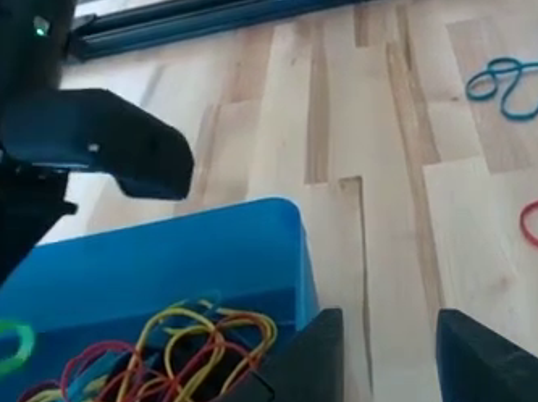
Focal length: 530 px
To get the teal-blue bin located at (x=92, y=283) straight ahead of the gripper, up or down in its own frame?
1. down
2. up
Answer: 1.
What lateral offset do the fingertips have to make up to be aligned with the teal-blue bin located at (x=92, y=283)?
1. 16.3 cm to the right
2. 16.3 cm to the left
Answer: 2.
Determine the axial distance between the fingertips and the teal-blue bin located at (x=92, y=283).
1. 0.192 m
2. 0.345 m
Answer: 1.
